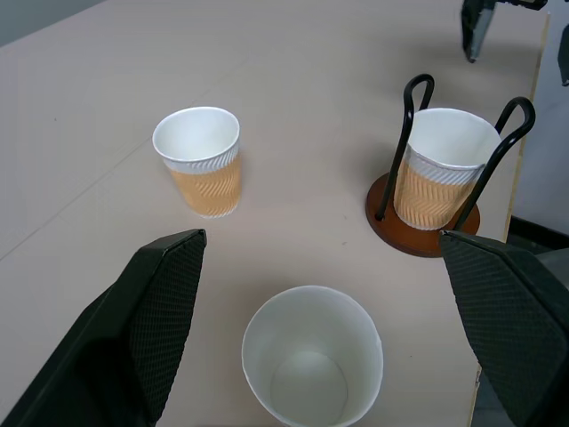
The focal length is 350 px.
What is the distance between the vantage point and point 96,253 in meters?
0.327

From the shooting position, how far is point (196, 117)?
0.323 meters

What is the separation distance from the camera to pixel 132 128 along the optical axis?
444 millimetres

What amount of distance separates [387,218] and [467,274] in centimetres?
24.6

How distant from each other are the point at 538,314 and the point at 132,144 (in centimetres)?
44.1

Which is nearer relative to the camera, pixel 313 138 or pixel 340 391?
pixel 340 391

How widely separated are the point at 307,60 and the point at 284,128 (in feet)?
0.541

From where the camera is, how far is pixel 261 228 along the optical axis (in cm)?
33.9

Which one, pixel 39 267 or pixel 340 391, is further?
pixel 39 267

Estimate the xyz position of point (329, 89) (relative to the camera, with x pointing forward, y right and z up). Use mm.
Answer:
(477, 61, 171)

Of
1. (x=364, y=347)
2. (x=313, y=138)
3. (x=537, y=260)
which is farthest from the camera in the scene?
(x=313, y=138)

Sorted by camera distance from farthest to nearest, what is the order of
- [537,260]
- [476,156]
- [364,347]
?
[476,156] → [364,347] → [537,260]

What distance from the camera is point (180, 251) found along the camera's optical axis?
8.3 cm

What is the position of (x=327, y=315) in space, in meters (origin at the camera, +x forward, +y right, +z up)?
(0.213, 0.026, -0.061)

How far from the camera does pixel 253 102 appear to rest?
0.466 m

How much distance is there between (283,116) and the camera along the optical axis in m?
0.445

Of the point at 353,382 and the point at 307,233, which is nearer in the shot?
the point at 353,382

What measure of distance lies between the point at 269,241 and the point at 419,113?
0.172 m

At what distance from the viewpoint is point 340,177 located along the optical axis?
375 millimetres

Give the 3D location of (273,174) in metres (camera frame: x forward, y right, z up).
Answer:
(0.382, -0.012, 0.044)

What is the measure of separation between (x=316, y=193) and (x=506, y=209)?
0.608ft

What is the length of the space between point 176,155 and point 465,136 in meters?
0.252

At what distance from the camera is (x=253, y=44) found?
56.8 centimetres
